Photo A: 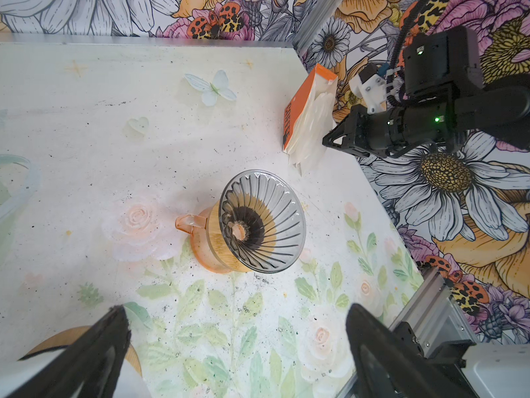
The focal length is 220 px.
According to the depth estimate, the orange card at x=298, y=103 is 49.3 cm from the camera.
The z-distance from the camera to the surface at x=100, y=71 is 36.2 cm.
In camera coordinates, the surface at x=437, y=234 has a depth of 63.9 cm.
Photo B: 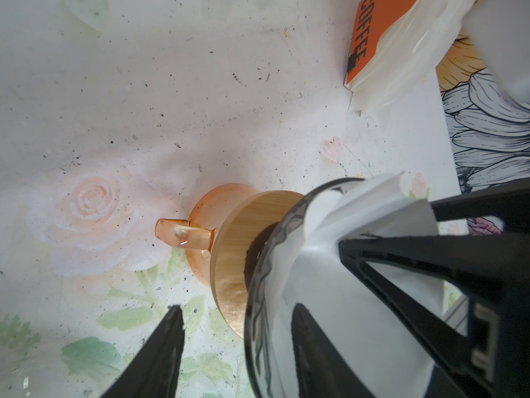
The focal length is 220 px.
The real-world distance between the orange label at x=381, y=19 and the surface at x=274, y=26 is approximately 13.1 cm.
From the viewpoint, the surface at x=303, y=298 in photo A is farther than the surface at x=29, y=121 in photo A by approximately 14.1 cm.
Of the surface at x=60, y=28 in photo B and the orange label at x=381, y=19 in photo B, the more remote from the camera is the orange label at x=381, y=19 in photo B.
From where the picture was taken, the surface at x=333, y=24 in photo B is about 31.5 cm away.
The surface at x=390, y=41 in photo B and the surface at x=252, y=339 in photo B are 32.3 cm apart.
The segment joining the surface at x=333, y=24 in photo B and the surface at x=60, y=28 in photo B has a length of 31.8 cm.
